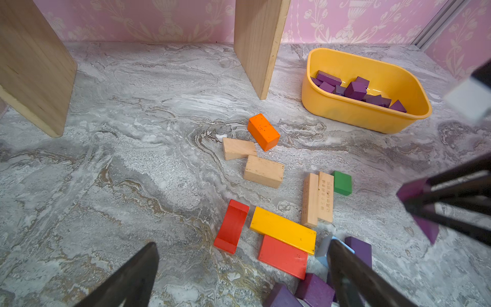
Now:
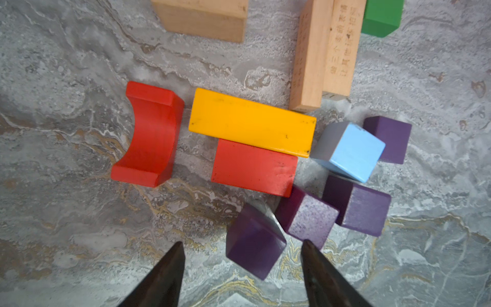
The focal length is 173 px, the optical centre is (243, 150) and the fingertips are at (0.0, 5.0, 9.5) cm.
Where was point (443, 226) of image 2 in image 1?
out of view
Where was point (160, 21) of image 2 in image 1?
[241, 174]
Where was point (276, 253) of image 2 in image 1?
out of view
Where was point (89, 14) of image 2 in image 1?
[211, 167]
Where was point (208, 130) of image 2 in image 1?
[260, 229]
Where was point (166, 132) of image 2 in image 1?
[238, 226]
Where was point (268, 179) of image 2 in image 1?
[291, 265]
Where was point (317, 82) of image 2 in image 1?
[314, 213]
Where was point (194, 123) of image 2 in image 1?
[254, 224]
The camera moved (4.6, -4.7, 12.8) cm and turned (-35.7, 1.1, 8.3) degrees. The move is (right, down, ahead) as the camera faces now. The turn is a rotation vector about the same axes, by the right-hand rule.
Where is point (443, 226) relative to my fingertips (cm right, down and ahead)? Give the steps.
Same point in image 1: out of view, so can't triangulate
Depth ~ 15.7 cm
Right of the camera ~ 18.3 cm
Down from the camera ~ 6.5 cm
From the fingertips = (right, down, depth) - fingertips = (18.3, 6.5, 15.7) - (0.0, 5.0, 9.5) = (18.3, 1.5, 6.2) cm
Between the fingers? no
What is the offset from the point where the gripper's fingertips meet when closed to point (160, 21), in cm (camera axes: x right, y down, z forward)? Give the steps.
Same point in image 1: (241, 174)
Lens distortion: small
With the camera's turn undone = (241, 174) rotated by (35.7, -1.1, -8.3) degrees = (232, 60)
Parallax in x = 232 - 160 = 72 px
Pixels from centre = 232 - 243 = -11 px
Depth = (focal length * move right - pixels from centre * move ahead) / parallax = (173 * 4.6 - (-11) * 12.8) / 72 = (795.8 - (-140.8)) / 72 = 936.6 / 72 = 13.0 cm
Right of the camera ~ -6.3 cm
Down from the camera ~ -9.2 cm
From the fingertips = (right, down, depth) - fingertips = (-6.3, -9.2, 13.0) - (0.0, 5.0, 9.5) = (-6.3, -14.2, 3.5) cm
Between the fingers? no
